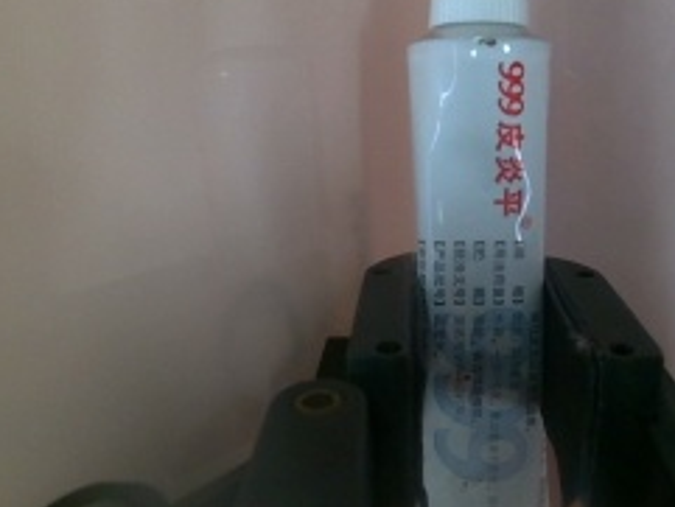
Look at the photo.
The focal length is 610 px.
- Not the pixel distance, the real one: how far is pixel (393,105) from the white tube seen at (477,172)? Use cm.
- Approximately 5.1 cm
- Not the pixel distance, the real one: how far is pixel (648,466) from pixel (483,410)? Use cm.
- Approximately 3.1 cm
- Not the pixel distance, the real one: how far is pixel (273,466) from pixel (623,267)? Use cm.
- Approximately 8.9 cm
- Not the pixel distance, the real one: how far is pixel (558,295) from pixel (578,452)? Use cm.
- Approximately 2.5 cm
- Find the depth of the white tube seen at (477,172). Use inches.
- Approximately 3.6 in
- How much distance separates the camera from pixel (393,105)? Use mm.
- Approximately 136 mm
